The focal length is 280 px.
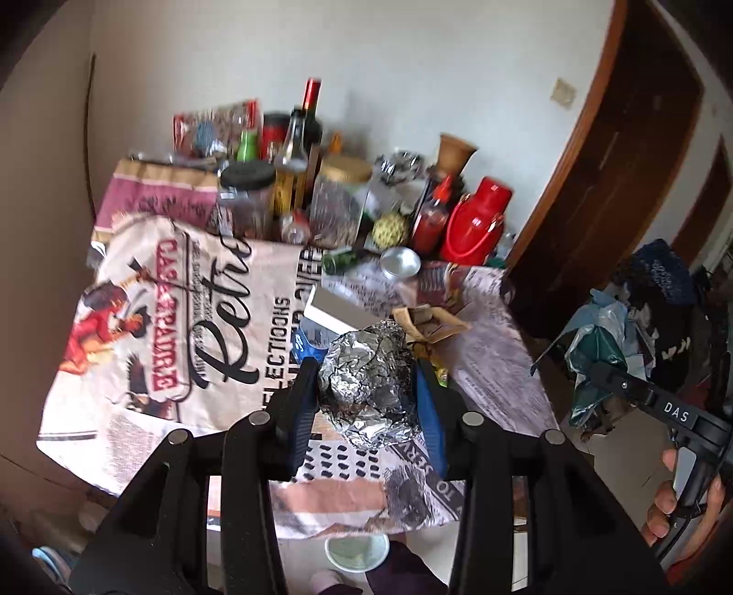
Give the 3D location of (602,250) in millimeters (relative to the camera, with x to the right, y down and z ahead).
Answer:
(1332, -252, 1163)

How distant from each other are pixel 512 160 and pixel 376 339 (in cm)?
85.2

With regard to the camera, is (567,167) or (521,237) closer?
(567,167)

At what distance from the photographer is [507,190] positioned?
0.43 metres

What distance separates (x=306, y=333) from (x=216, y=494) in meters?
0.21

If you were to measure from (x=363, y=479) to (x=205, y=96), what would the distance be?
0.83 metres

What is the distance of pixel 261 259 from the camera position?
0.44 metres

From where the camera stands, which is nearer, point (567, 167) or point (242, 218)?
point (242, 218)

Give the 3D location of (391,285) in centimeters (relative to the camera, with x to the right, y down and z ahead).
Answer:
(4.1, -1.7, 47.8)

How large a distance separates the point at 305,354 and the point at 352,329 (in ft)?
0.21

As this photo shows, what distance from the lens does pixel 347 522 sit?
0.21m

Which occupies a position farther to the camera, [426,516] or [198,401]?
[198,401]

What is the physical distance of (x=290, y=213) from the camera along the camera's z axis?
0.48 m

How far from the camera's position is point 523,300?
69.94 inches

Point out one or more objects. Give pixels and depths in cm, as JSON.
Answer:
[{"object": "printed tablecloth", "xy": [183, 330], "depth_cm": 32.0}]

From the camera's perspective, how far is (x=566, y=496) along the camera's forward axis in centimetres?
4.2

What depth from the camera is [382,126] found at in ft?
2.04

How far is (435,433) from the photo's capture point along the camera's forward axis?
0.247ft
